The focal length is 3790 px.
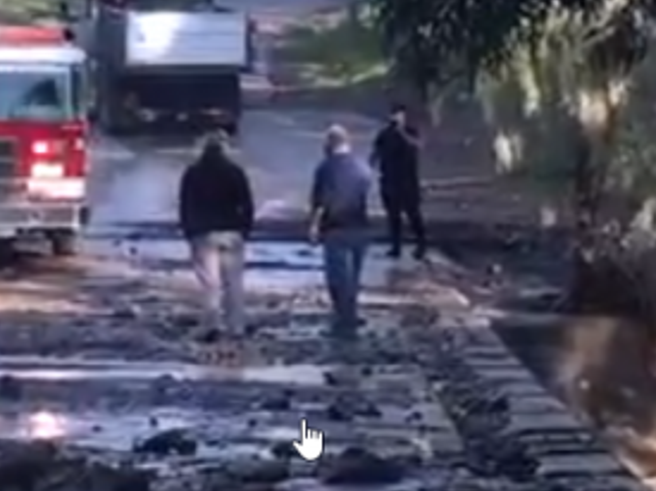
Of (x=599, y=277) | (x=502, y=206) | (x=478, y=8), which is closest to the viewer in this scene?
(x=478, y=8)

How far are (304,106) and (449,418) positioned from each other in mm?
50321

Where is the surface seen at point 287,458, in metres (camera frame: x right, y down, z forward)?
(-0.24, 1.25, 22.23)

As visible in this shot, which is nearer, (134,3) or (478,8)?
(478,8)

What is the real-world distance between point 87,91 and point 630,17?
24.9 meters

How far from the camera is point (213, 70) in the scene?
6731 cm

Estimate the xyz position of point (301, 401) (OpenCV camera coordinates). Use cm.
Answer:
(-18, 107, 2600)

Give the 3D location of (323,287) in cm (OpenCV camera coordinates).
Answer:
(-5, 41, 3719)

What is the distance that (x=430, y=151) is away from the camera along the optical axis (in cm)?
6145

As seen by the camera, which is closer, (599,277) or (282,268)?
(599,277)

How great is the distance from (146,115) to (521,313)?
34.9 metres

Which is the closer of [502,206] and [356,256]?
[356,256]

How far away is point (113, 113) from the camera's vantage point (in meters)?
69.8

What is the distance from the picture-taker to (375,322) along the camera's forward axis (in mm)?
33186

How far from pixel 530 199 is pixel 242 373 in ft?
66.9

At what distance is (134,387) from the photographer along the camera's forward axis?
2672cm

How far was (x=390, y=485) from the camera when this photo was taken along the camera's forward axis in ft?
69.6

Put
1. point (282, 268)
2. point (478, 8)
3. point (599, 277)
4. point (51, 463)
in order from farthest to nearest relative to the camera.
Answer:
point (282, 268), point (599, 277), point (51, 463), point (478, 8)

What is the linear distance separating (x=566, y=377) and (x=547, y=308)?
2.38m

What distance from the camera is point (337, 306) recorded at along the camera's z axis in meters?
31.1

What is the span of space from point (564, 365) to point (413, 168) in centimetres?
774

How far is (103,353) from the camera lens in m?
29.6

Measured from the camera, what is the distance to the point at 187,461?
22082 mm
